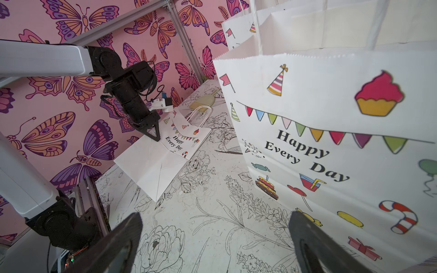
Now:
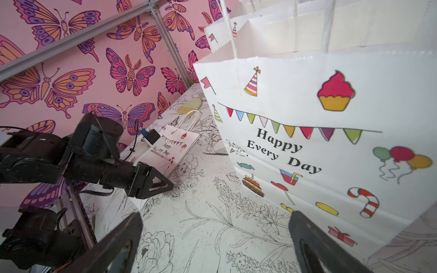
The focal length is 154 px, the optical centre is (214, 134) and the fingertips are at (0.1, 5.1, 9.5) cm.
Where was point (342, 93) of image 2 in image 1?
[386, 96]
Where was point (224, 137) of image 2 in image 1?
[240, 137]
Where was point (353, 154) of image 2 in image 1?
[392, 165]
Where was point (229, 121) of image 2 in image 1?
[247, 121]
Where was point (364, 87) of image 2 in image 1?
[417, 90]
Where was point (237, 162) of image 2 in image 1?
[251, 162]
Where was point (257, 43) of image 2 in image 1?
[279, 38]
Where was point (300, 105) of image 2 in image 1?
[333, 108]
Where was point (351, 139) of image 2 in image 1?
[391, 148]
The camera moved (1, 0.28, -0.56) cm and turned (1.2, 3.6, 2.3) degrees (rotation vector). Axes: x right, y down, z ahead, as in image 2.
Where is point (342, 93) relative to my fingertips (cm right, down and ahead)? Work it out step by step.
Same point in image 1: (386, 96)
Lens distortion: small, but non-square pixels can throw off triangulation
Depth ≈ 10.4 cm
Right of the camera ≈ 8.7 cm
Down from the camera ≈ -2.6 cm
Offset = (right, down, depth) - fingertips = (8.7, -2.6, 10.4) - (0.1, 5.1, 9.5) = (8.6, -7.7, 0.9) cm
Would the fingertips close on that exact spot? no
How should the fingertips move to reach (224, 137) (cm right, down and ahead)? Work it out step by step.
Same point in image 1: (240, 137)
Lens distortion: small
Without the rotation = (240, 137) rotated by (-1.2, -3.6, -2.3) degrees = (230, 139)
Parallax in x = 230 - 224 = 6 px, too small to triangulate
Depth ≈ 25.2 cm
Right of the camera ≈ 1.5 cm
Down from the camera ≈ 0.6 cm
Offset = (right, down, depth) - fingertips = (1.5, 0.6, 25.2) - (0.1, 5.1, 9.5) = (1.4, -4.5, 15.7) cm
Would the fingertips close on that exact spot? no
